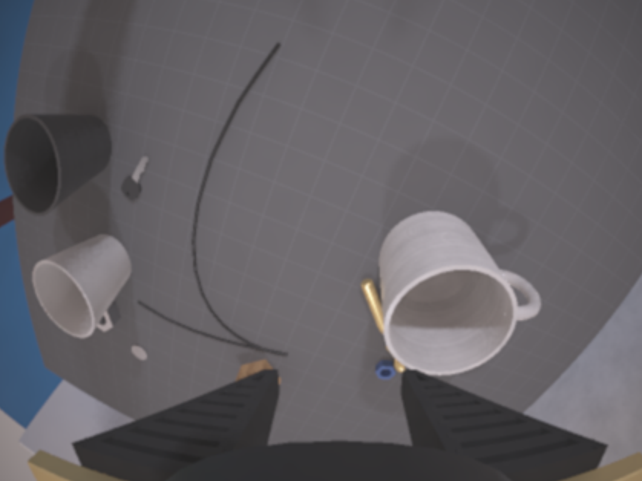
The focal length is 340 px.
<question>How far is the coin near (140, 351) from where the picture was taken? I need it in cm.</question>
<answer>38.0 cm</answer>
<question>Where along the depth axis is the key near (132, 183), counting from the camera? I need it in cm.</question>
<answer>28.3 cm</answer>
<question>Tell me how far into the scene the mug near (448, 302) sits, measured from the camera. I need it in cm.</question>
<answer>28.7 cm</answer>
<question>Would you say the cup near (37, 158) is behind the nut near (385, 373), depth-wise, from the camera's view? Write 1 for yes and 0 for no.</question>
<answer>0</answer>
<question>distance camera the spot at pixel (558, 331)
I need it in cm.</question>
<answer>29.8 cm</answer>
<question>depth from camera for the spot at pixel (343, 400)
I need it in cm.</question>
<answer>37.1 cm</answer>
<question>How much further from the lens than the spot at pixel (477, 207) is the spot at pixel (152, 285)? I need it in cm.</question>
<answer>7.4 cm</answer>
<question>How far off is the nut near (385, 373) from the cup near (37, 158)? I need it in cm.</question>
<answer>41.7 cm</answer>
